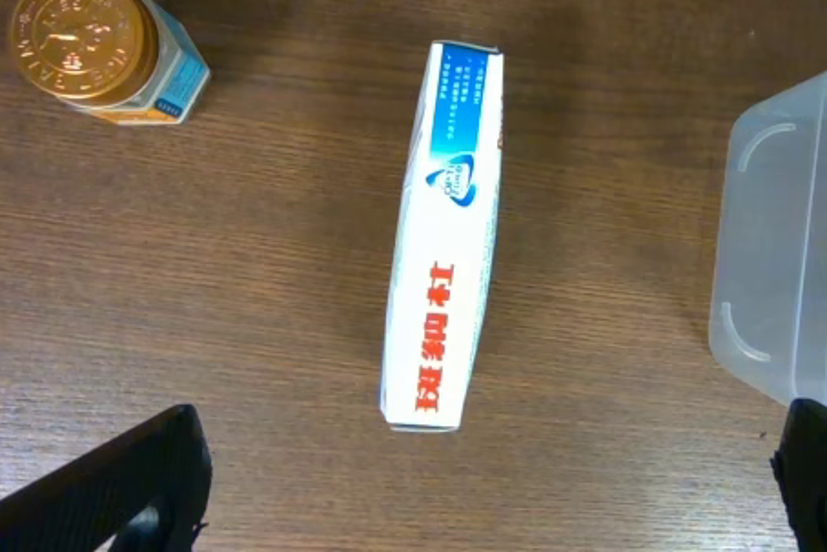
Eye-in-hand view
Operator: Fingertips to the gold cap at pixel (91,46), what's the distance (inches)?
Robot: 6.6
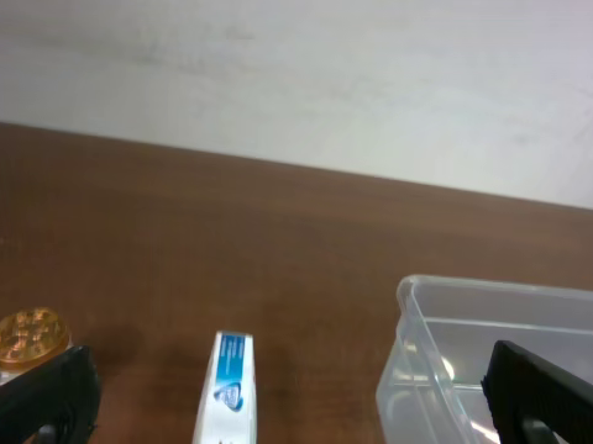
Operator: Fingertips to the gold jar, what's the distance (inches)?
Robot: 7.8
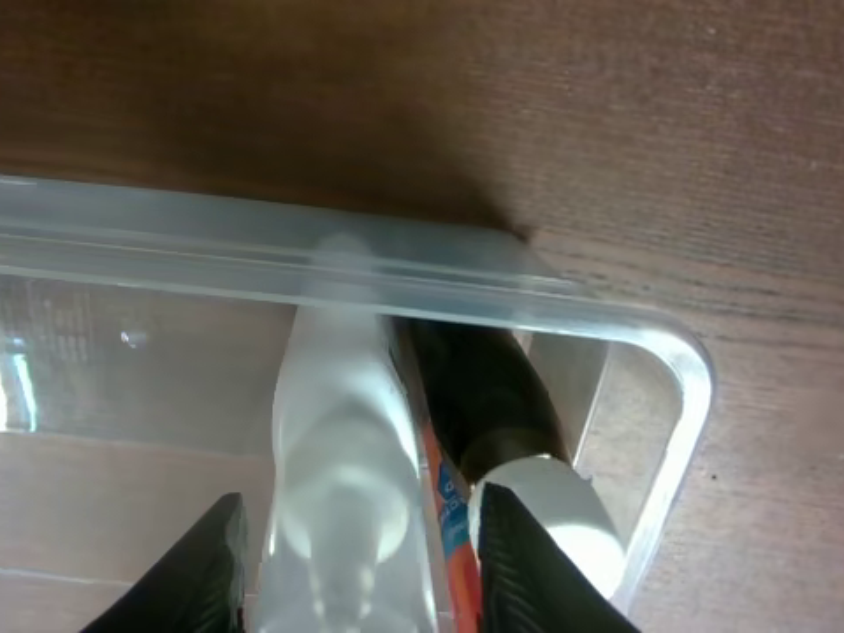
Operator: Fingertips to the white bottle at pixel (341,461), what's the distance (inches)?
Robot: 0.6
